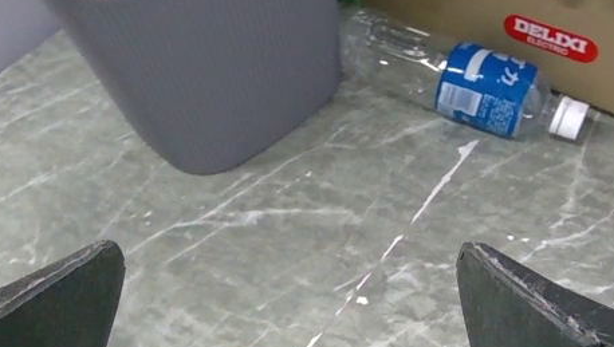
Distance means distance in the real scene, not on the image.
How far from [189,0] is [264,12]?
6.6cm

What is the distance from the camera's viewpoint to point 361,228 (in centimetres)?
46.2

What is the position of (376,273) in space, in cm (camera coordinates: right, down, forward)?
(5.2, 7.6, 43.6)

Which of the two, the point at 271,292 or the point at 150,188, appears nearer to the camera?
the point at 271,292

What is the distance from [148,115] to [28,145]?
19.9 centimetres

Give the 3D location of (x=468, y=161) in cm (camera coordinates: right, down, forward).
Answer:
(13.5, -1.0, 48.5)

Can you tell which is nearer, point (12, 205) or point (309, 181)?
point (309, 181)

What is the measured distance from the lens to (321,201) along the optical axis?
0.485 metres

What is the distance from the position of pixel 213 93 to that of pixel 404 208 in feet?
0.577

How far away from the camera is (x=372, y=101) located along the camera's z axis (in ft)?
1.791

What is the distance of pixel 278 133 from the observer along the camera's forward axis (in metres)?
0.527

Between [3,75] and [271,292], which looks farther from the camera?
[3,75]

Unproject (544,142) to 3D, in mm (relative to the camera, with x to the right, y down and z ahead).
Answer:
(199, -26, 484)

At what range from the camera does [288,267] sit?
0.452 meters

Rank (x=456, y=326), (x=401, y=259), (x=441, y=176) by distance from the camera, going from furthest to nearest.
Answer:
(x=441, y=176), (x=401, y=259), (x=456, y=326)

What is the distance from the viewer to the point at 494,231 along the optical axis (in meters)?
0.441

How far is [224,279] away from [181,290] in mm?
35

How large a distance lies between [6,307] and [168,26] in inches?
12.68

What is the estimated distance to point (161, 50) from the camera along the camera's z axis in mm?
405

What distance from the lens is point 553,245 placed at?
0.426 metres

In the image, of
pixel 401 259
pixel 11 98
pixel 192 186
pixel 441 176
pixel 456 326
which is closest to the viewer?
pixel 456 326

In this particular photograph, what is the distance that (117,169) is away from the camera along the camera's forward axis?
0.548 m

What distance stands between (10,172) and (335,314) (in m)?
0.360
